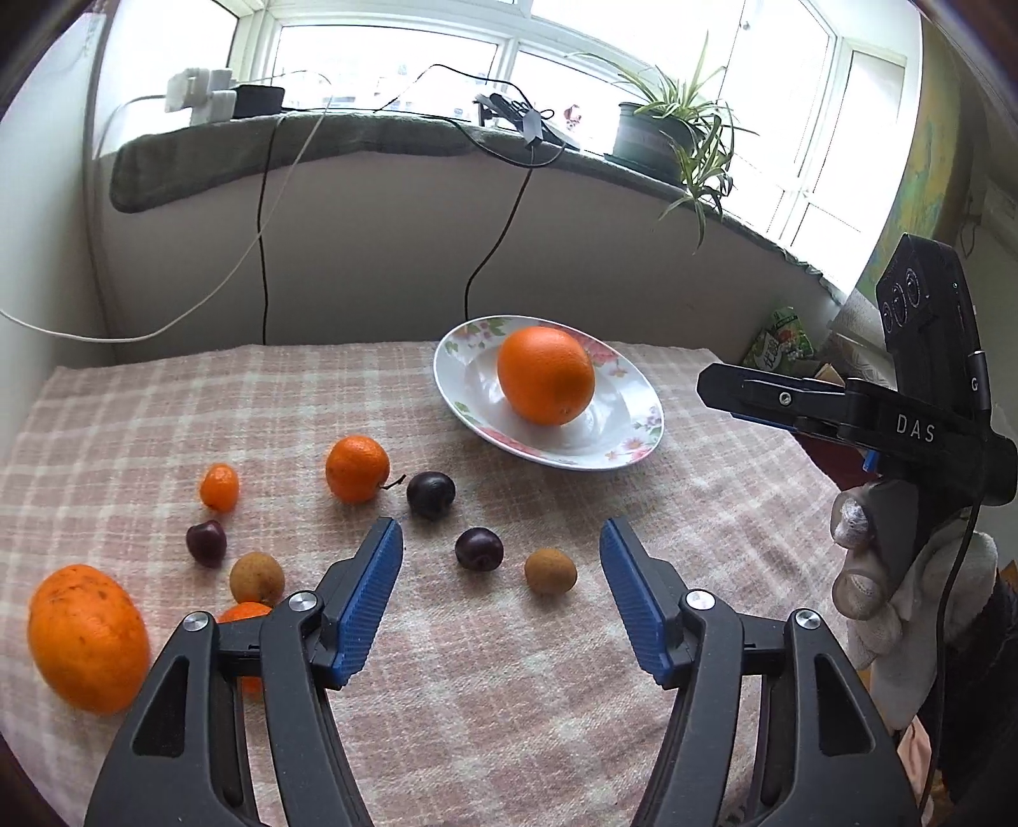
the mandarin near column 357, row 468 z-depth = 19.2 centimeters
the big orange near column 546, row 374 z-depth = 24.3 centimeters
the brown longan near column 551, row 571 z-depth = 18.5 centimeters
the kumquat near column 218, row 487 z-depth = 17.2 centimeters
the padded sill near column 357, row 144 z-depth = 29.7 centimeters
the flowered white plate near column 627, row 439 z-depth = 27.2 centimeters
